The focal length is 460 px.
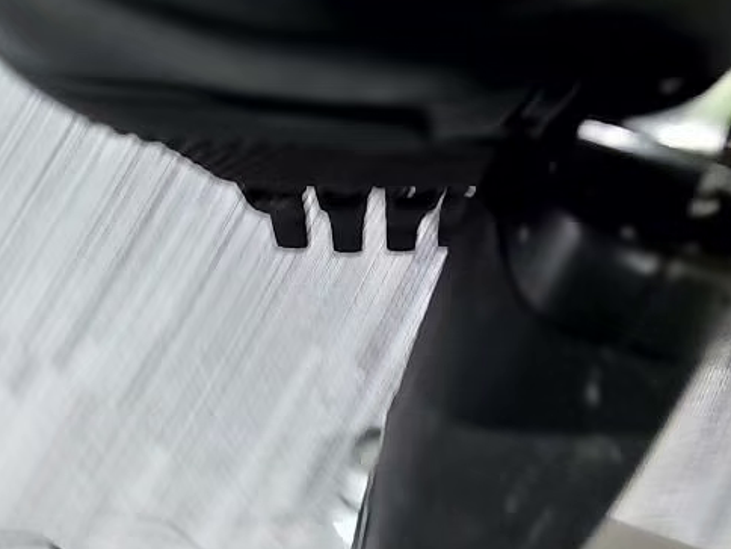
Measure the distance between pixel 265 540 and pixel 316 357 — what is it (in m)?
0.244

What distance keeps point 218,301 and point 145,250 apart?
0.149m

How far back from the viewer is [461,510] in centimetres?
6.9

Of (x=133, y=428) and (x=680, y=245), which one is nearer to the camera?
(x=680, y=245)

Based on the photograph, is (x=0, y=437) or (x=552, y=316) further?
(x=0, y=437)

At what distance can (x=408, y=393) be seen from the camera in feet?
0.242

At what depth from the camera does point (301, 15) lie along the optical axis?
0.043 metres

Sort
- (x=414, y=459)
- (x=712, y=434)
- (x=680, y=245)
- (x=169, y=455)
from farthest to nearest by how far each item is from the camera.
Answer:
1. (x=169, y=455)
2. (x=712, y=434)
3. (x=414, y=459)
4. (x=680, y=245)

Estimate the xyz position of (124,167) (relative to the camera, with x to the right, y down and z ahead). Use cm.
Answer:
(-38.4, -16.9, 76.3)

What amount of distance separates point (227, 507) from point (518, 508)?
631mm

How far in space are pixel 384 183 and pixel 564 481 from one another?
0.162 ft

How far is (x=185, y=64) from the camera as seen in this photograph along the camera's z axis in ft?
0.156

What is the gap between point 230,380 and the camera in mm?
638

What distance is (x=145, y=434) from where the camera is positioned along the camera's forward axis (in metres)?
0.638

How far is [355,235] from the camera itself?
0.196 m

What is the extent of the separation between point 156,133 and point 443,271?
0.044 metres

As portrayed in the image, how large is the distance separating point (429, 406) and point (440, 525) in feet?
0.072

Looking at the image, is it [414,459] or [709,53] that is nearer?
[709,53]

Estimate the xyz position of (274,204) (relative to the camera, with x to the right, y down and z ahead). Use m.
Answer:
(-0.027, -0.020, 0.137)

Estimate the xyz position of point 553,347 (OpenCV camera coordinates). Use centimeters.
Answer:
(2.1, 0.8, 5.1)

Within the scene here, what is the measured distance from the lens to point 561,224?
4.7 cm

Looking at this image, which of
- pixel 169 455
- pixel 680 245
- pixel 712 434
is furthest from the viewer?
pixel 169 455

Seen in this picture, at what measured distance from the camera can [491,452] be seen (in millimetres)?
61
